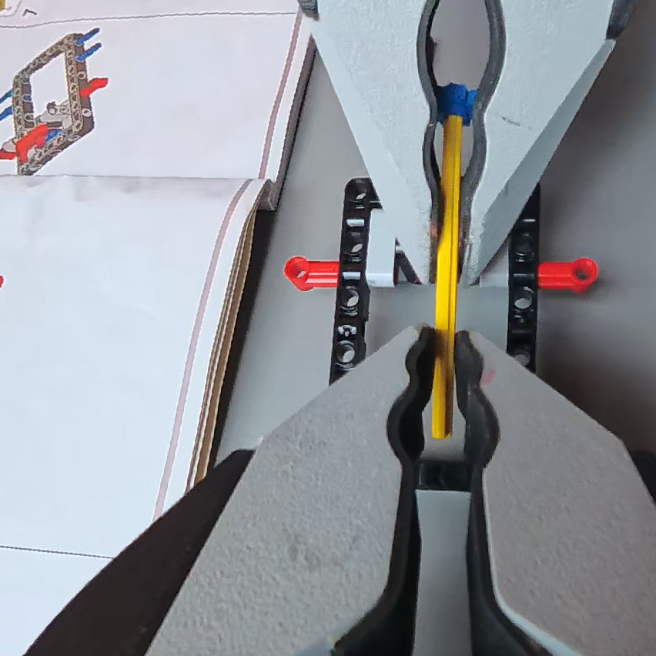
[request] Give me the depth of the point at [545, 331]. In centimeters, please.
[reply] 17.7 cm.
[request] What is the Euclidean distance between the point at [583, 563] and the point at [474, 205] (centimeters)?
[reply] 9.1 cm.
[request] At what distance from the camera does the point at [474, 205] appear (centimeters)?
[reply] 14.1 cm.
